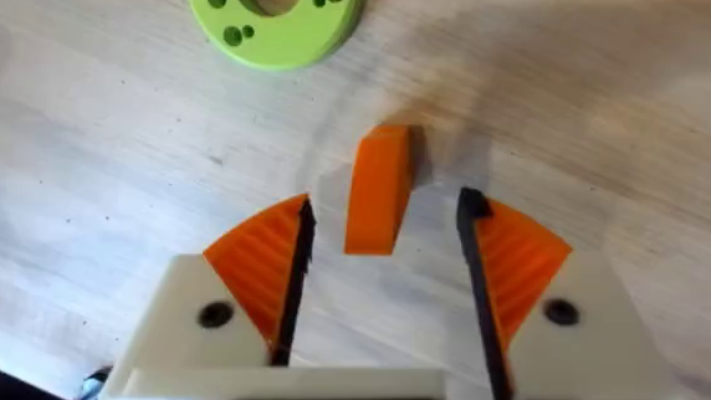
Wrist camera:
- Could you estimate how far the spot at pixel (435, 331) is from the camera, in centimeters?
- 29 cm
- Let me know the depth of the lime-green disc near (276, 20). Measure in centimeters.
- 24 cm
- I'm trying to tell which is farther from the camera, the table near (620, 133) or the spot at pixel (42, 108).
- The spot at pixel (42, 108)
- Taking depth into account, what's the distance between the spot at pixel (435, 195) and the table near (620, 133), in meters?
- 0.11 m
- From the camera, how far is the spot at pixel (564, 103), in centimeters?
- 24 cm
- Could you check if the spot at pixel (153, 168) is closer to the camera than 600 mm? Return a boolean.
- True
